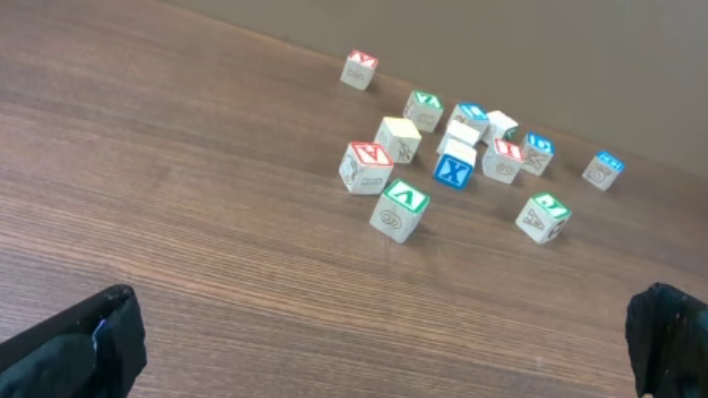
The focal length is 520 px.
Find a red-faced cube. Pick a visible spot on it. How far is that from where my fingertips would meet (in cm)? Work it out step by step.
Where the fingertips would meet: at (389, 312), depth ≈ 9.5 cm
Red-faced cube: at (504, 155), depth ≈ 50.0 cm
Forward = object depth − fingertip depth = 50.0 − 9.5 = 40.5 cm
Right of the fingertips ≈ 10.8 cm
Down from the fingertips ≈ -1.0 cm
Total distance = √(forward² + right² + down²) = √(40.5² + 10.8² + (-1.0)²) = 41.9 cm
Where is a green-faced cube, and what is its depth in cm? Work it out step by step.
Position in the image: (542, 217)
Edges: (528, 235), (558, 200)
Size in pixels = √((558 − 528)² + (235 − 200)²) = 46 px
Real size ≈ 4.0 cm
Distance from the camera = focal length × real size ÷ size in pixels = 520 × 4.0 ÷ 46 = 45.2 cm
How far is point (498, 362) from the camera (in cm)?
31.8
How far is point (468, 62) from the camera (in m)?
0.631
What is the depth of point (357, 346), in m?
0.291
